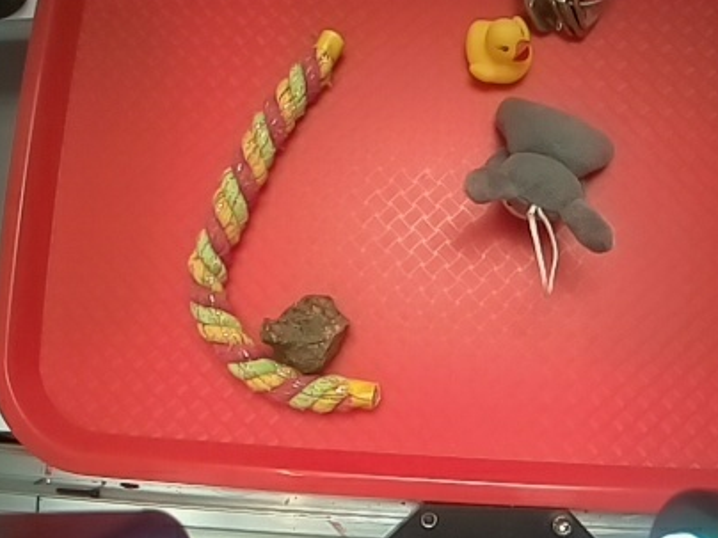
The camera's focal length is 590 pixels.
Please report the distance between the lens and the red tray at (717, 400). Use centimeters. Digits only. 26.7
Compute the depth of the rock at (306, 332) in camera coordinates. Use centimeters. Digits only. 26.4
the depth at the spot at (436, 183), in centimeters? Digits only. 29.9
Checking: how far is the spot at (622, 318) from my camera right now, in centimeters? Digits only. 27.8
